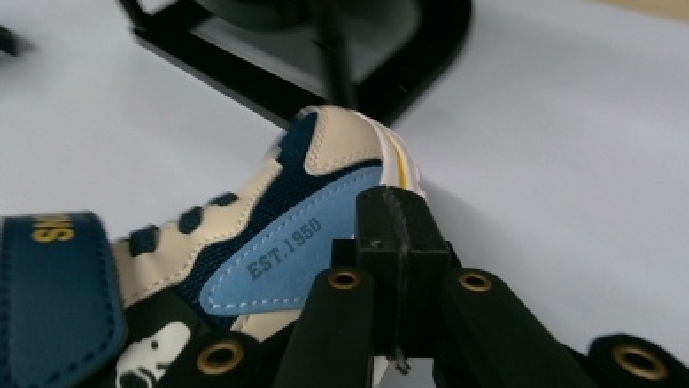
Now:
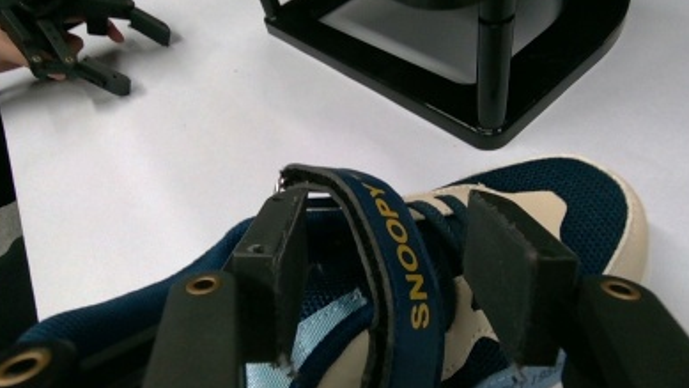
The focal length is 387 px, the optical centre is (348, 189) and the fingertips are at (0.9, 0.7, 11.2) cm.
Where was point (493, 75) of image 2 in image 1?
[337, 94]
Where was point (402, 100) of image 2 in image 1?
[268, 114]
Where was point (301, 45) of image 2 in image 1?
[170, 57]
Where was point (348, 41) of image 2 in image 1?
[218, 54]
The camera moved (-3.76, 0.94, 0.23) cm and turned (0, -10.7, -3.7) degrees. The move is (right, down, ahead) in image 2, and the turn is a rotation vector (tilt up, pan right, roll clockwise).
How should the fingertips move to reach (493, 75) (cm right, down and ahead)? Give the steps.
In image 1: (337, 94)
Lens distortion: small
With the camera's turn undone = (337, 94) rotated by (0, 10.7, 3.7) degrees = (416, 95)
Disparity in x = 416 - 493 = -77 px
Pixels from centre = 416 - 348 = 68 px
Depth = (focal length * move right - pixels from centre * move ahead) / disparity = (387 * (-3.76) - 68 * 0.23) / (-77) = (-1455.12 - 15.64) / (-77) = -1470.76 / (-77) = 19.1 cm
Right of the camera = (x - centre x) * depth / focal length = (493 - 348) * 19.1 / 387 = 7.2 cm
Down from the camera = (y - centre y) * depth / focal length = (75 - 189) * 19.1 / 387 = -5.6 cm
From the fingertips = (right, down, depth) - fingertips = (7.2, -5.6, 19.1) - (0.9, 0.7, 11.2) = (6.3, -6.3, 7.9) cm
Between the fingers? no
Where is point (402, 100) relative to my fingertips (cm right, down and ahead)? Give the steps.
In image 1: (268, 114)
Lens distortion: small
With the camera's turn undone = (268, 114) rotated by (0, 10.7, 3.7) degrees = (346, 113)
Disparity in x = 346 - 402 = -56 px
Pixels from centre = 346 - 348 = -2 px
Depth = (focal length * move right - pixels from centre * move ahead) / disparity = (387 * (-3.76) - (-2) * 0.23) / (-56) = (-1455.12 - (-0.46)) / (-56) = -1454.66 / (-56) = 26.0 cm
Right of the camera = (x - centre x) * depth / focal length = (402 - 348) * 26.0 / 387 = 3.6 cm
Down from the camera = (y - centre y) * depth / focal length = (100 - 189) * 26.0 / 387 = -6.0 cm
From the fingertips = (right, down, depth) - fingertips = (3.6, -6.0, 26.0) - (0.9, 0.7, 11.2) = (2.7, -6.7, 14.8) cm
Between the fingers? no
